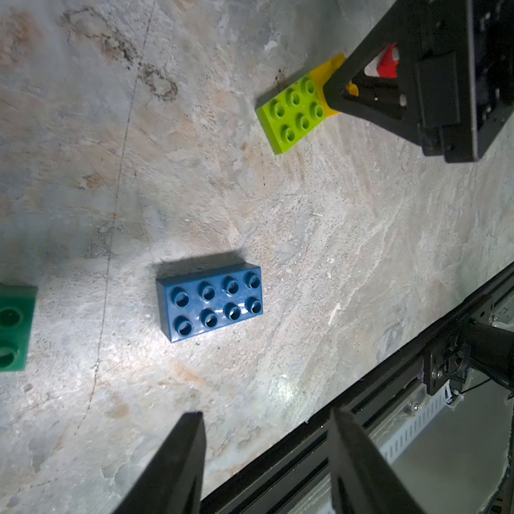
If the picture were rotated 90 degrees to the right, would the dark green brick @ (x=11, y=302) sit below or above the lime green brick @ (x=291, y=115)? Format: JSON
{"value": "above"}
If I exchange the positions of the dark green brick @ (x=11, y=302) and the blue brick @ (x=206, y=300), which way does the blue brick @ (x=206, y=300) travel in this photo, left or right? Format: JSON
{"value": "left"}
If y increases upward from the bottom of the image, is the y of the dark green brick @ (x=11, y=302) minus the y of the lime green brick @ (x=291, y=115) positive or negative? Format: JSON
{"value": "negative"}
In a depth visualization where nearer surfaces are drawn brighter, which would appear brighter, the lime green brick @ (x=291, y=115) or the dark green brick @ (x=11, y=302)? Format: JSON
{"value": "the dark green brick"}
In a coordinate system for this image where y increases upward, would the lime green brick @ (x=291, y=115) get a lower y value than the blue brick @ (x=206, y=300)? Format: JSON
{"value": "no"}
